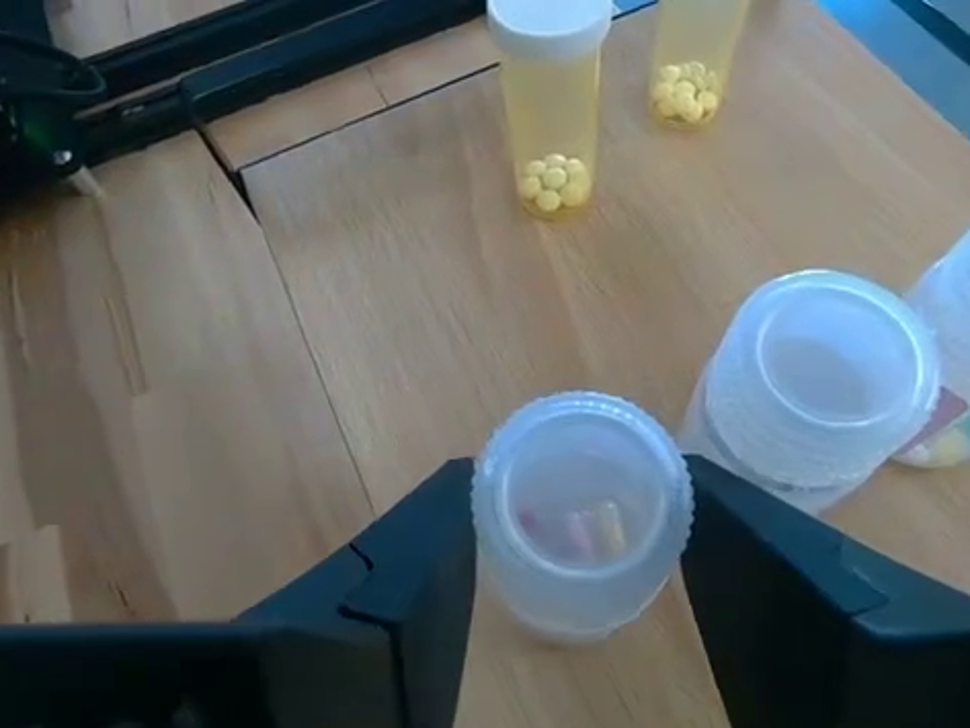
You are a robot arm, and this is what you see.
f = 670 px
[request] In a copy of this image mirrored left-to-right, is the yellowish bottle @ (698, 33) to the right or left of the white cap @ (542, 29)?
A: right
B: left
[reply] B: left
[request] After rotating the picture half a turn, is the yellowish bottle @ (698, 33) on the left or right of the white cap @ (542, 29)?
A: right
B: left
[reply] B: left
